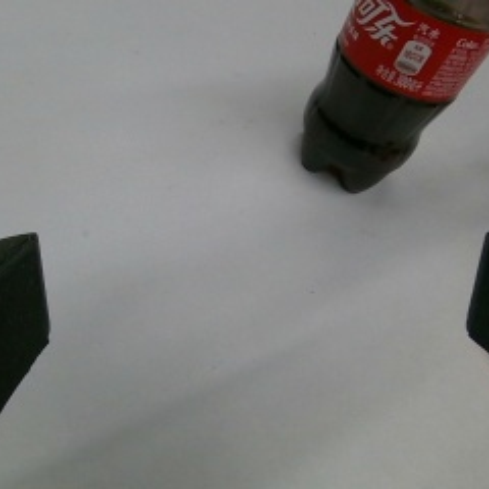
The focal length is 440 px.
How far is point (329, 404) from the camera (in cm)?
17.4
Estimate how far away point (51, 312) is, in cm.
16.9
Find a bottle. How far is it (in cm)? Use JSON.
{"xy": [412, 47], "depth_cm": 17.4}
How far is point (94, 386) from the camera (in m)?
0.157
